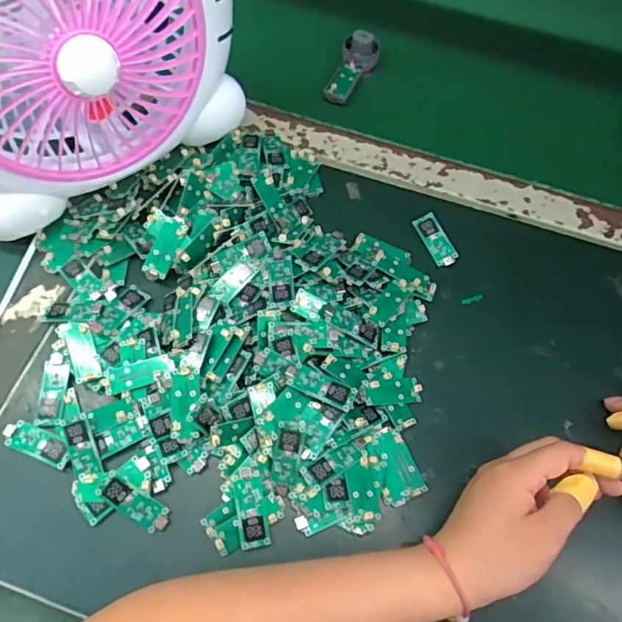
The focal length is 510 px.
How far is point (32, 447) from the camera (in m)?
0.358
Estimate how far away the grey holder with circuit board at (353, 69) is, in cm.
53.9
